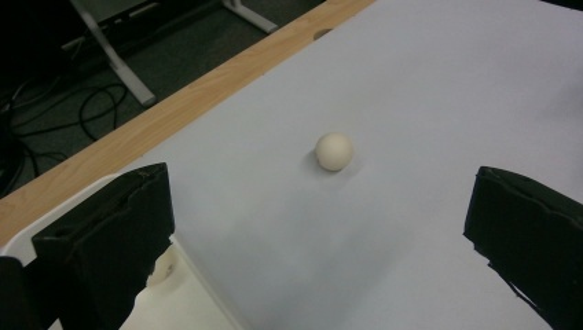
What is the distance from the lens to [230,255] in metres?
0.283

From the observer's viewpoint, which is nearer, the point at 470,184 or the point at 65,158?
the point at 470,184

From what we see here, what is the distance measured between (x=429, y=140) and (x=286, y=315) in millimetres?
239

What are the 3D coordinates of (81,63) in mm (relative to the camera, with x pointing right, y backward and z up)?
(-1175, -1658, 569)

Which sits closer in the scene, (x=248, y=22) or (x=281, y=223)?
(x=281, y=223)

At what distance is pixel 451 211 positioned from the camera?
28.7 cm

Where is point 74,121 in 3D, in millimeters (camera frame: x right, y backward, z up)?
(-1026, -1402, 207)

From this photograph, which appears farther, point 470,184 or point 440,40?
point 440,40

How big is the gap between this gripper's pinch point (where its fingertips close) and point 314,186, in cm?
20.5

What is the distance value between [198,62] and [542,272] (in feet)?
5.516

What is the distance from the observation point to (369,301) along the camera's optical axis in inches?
9.76

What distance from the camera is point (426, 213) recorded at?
28.8 centimetres

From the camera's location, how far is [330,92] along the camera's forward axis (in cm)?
39.8

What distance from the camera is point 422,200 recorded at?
0.296m

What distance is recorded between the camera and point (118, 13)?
1448 mm

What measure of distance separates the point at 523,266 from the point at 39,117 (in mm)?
1899

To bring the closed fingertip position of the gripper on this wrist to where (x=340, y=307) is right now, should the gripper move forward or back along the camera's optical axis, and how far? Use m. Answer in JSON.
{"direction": "forward", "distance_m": 0.134}

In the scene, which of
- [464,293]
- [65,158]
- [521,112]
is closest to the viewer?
[464,293]

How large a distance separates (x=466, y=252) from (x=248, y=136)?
25.9cm

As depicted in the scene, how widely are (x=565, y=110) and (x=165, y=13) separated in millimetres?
2113

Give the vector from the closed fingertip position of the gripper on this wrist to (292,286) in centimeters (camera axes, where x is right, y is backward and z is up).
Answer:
(-0.9, -14.7, -9.9)

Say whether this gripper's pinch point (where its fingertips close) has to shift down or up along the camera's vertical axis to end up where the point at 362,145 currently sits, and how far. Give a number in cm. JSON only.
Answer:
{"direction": "up", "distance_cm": 3.1}

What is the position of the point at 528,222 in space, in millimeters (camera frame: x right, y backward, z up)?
(54, -67, -13)

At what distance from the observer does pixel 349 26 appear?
484 mm

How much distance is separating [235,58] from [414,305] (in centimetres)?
43.6

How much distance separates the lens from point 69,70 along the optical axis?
1441 mm

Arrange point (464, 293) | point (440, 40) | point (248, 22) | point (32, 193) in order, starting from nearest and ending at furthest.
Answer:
point (464, 293) < point (32, 193) < point (440, 40) < point (248, 22)
